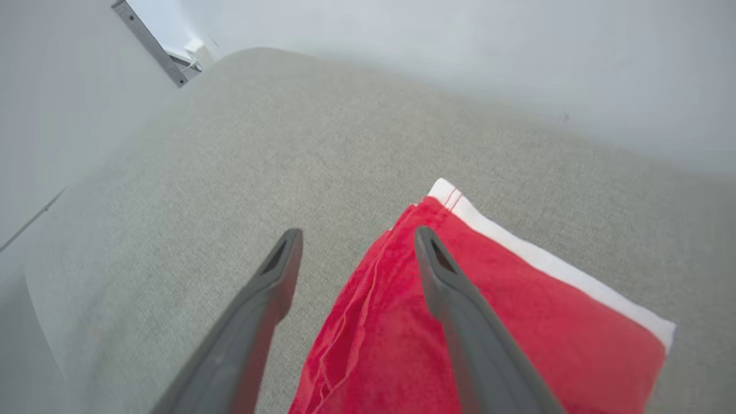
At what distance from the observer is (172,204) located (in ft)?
1.022

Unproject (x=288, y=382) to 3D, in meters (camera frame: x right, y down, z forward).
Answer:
(-0.056, 0.110, 0.199)

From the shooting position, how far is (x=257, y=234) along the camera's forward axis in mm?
262

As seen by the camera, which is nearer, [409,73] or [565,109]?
[565,109]

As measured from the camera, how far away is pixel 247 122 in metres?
0.355

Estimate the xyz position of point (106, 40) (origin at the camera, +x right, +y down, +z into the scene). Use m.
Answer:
(-0.685, -0.489, 0.700)

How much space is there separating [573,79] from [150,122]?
23.59 inches

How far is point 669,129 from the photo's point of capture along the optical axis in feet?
1.066

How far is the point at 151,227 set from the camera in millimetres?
304

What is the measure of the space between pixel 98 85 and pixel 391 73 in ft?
2.566

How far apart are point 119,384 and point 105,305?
0.285 feet

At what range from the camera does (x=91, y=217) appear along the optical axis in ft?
1.148

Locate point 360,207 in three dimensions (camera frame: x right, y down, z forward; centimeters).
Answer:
(-0.7, -1.9, 25.3)

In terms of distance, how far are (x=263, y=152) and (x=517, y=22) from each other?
1.154 ft

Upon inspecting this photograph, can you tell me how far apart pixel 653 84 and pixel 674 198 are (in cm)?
18.4

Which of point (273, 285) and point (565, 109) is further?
point (565, 109)

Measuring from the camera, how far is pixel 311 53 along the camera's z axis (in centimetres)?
63.6

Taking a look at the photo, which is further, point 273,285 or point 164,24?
point 164,24

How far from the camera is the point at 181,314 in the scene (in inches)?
9.67

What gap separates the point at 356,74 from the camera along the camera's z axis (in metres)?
0.371

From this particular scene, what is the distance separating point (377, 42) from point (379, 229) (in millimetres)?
424

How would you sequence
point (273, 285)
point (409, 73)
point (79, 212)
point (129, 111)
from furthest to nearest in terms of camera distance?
point (129, 111) → point (409, 73) → point (79, 212) → point (273, 285)

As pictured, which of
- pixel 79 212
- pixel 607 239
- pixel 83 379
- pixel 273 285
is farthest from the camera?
pixel 79 212
